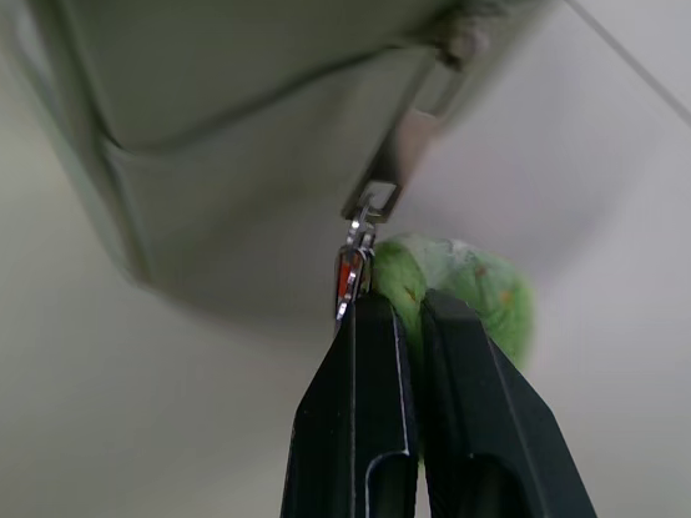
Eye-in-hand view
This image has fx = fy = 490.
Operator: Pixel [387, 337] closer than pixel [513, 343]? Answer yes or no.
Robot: Yes.
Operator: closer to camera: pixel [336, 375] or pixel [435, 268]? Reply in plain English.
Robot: That's pixel [336, 375].
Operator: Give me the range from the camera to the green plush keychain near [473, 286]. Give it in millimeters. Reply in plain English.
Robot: The green plush keychain near [473, 286] sits about 99 millimetres away.
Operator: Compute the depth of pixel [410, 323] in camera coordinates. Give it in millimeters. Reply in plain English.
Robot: It's 81 millimetres away.
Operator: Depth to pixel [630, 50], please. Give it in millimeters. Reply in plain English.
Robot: It's roughly 206 millimetres from the lens.
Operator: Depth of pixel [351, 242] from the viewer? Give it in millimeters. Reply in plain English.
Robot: Estimated at 104 millimetres.
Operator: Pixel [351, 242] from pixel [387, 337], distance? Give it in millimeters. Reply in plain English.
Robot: Estimated: 35 millimetres.
